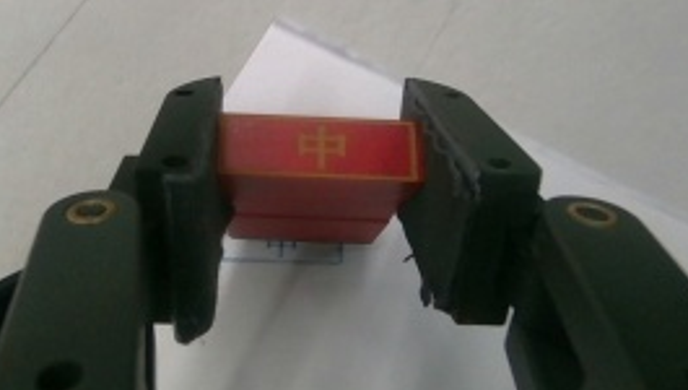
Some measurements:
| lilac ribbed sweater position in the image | No lilac ribbed sweater in view |
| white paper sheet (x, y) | (333, 388) |
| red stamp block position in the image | (315, 152) |
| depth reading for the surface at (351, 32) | 15.6 centimeters |
